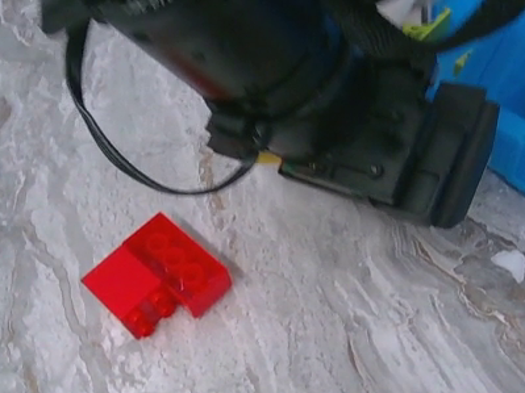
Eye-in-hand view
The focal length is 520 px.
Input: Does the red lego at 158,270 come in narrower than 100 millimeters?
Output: Yes
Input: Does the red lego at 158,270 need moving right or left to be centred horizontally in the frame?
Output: right
